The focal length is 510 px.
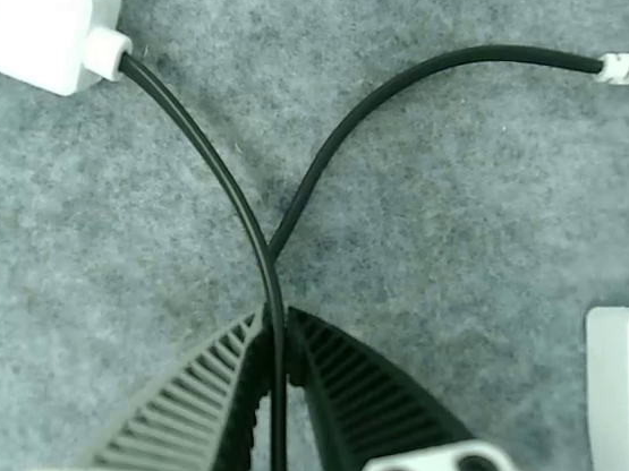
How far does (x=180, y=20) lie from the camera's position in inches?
5.76

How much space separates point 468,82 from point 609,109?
0.045 metres

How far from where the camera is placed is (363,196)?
147 mm

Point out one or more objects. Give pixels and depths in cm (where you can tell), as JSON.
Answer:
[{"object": "white outlet block", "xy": [31, 11], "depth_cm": 11.8}, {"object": "thin black cable", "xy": [210, 160]}]

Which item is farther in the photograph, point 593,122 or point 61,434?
point 593,122

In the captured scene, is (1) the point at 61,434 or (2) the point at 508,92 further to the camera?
(2) the point at 508,92

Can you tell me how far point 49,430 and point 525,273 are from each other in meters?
0.136

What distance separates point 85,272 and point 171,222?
26 millimetres

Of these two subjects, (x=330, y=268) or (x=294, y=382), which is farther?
(x=330, y=268)

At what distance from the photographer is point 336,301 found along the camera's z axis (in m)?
0.143

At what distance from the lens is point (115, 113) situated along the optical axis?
14.2 centimetres

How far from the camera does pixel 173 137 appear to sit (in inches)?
5.63

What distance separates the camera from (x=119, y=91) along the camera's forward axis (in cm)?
14.3

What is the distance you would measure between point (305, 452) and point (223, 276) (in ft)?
0.171

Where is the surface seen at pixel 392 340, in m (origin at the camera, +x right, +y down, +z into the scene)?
(0.022, 0.029, 0.143)

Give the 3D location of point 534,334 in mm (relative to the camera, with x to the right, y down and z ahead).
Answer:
(63, 29, 147)

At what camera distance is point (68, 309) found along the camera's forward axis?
0.447 ft

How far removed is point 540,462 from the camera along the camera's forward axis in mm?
144
